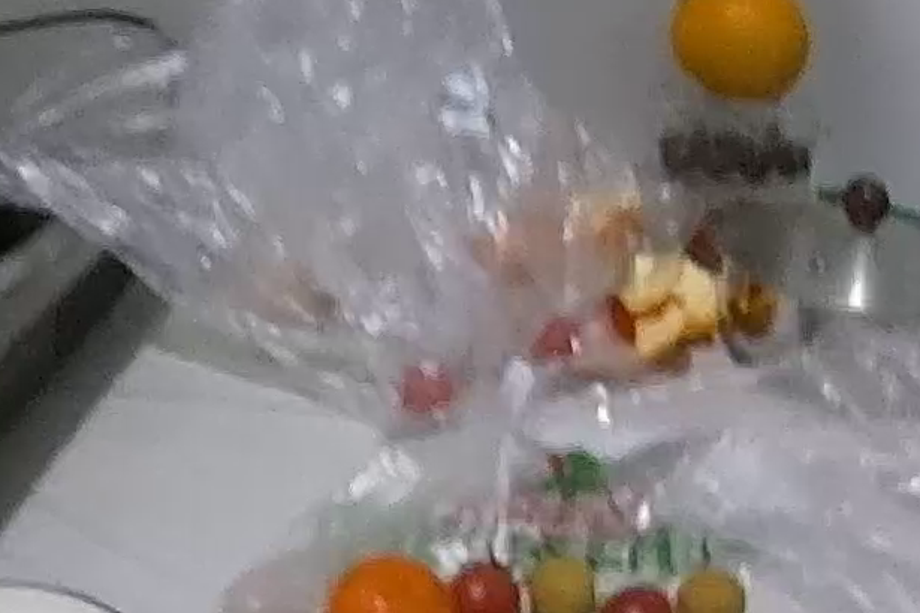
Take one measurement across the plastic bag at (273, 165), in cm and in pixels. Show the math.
Actual size ≈ 20.5 cm
Edge pixels: (197, 32), (412, 410)
Size in the image = √((412 - 197)² + (410 - 32)²) = 435 px
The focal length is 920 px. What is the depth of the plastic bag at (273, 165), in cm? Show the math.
Depth = focal length · actual size / size in the image = 920 · 20.5 / 435 = 43.4 cm
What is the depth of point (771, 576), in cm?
32.5
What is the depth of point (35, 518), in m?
0.418
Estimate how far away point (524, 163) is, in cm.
44.0
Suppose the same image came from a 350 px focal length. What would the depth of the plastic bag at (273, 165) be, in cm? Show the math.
Depth = focal length · actual size / size in the image = 350 · 20.5 / 435 = 16.5 cm
